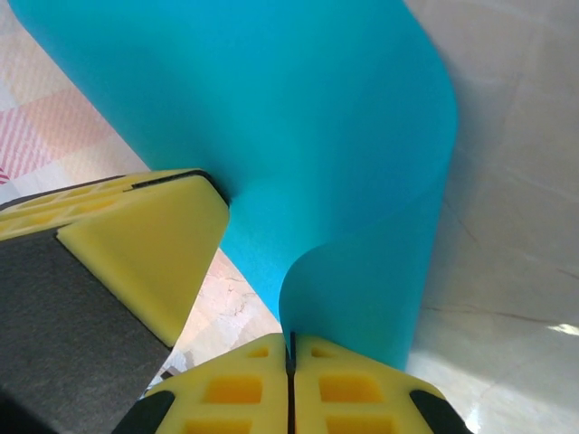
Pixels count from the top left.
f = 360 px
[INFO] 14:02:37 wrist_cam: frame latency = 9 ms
Give the depth of point (98, 176) relative to the camera. Somewhere near 18.6 cm.
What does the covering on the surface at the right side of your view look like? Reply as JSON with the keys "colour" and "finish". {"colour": "pale grey", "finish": "shiny"}
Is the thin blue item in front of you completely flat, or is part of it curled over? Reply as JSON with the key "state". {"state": "partly curled over"}
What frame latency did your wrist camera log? The logged frame latency was 9 ms.
Quick one: depth of the sheet near (317, 117)? Roughly 6.7 cm from the viewpoint.
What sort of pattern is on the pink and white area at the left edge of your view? Checks and stripes
i need the depth for point (31, 14) I'd estimate 11.2 cm.
